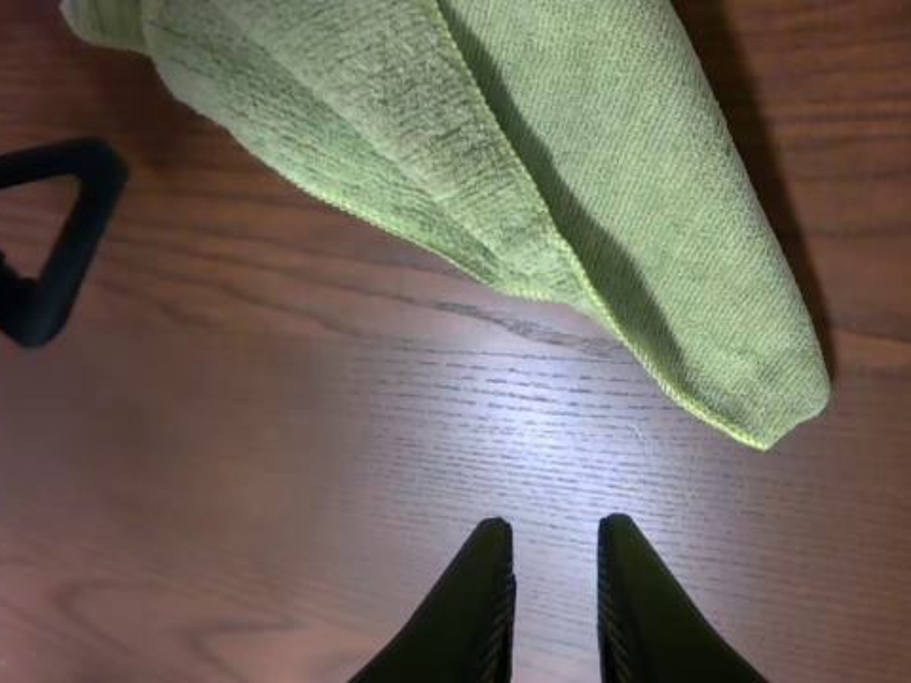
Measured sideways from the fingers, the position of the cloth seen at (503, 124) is 1.4 centimetres to the left.
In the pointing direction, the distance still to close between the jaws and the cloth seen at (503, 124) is 12.5 centimetres.
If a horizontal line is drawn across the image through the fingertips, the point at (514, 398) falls above it.
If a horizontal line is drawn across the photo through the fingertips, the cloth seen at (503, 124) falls above it.
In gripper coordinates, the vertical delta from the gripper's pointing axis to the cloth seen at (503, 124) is 5.3 centimetres up.
